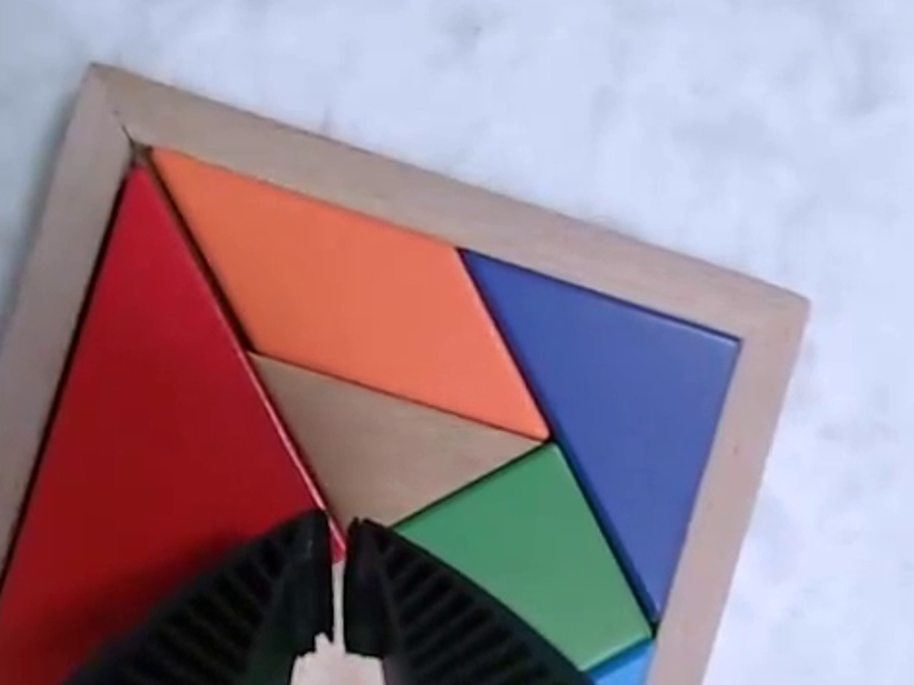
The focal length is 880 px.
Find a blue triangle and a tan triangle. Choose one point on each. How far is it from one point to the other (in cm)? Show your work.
Blue triangle: at (627, 379), depth ~ 13.9 cm
Tan triangle: at (387, 455), depth ~ 13.7 cm
Gap in the image plane ~ 4.0 cm
Depth gap = 13.9 - 13.7 = 0.2 cm
Distance = sqrt(gap in the image plane**2 + depth gap**2) = sqrt(4.0**2 + 0.2**2) = 4.0 cm
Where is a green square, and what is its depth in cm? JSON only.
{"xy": [519, 528], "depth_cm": 13.8}
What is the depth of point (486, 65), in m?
0.146
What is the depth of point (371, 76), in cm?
14.5
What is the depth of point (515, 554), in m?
0.138
